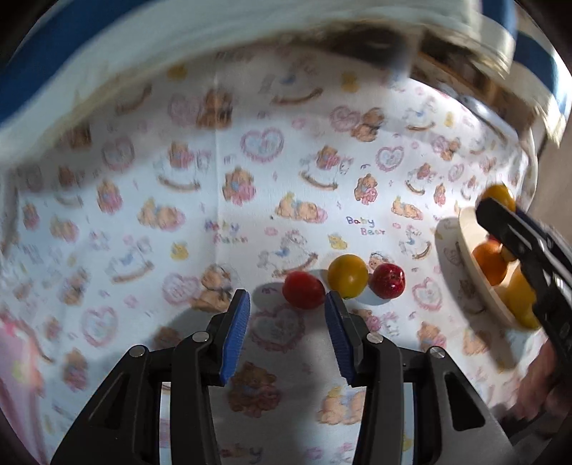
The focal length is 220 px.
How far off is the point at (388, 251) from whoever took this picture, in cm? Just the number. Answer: 18.3
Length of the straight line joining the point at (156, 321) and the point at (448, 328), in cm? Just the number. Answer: 22.2
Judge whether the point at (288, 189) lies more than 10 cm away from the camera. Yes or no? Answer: yes
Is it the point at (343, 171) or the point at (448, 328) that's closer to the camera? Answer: point at (448, 328)
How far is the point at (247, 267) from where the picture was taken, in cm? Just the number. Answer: 15.8
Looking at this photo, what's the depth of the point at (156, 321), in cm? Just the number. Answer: 12.0
